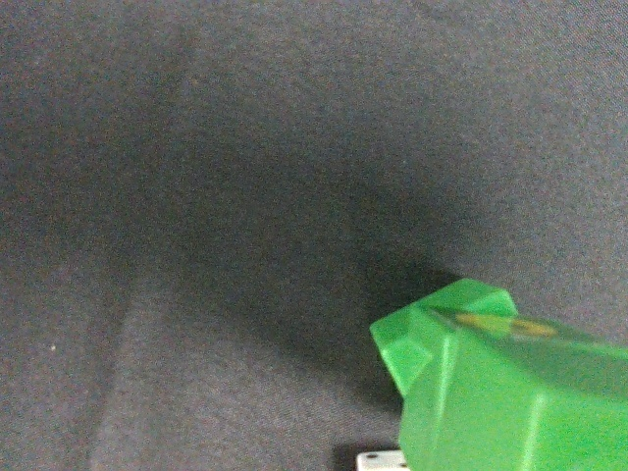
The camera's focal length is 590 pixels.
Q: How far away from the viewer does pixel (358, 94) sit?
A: about 0.170 meters
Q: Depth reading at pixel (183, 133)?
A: about 0.171 meters
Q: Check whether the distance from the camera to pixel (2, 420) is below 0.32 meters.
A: yep
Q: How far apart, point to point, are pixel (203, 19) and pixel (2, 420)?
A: about 0.128 meters
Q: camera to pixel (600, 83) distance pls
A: about 0.168 meters
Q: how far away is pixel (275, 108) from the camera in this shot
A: about 0.170 meters
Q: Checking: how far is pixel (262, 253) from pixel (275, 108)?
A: about 0.042 meters
